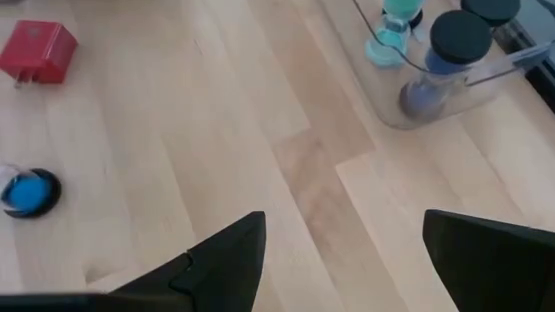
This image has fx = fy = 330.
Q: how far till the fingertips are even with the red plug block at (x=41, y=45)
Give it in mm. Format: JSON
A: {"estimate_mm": 241}
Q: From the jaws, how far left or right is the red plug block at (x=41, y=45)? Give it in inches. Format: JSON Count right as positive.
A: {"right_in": -11.1}
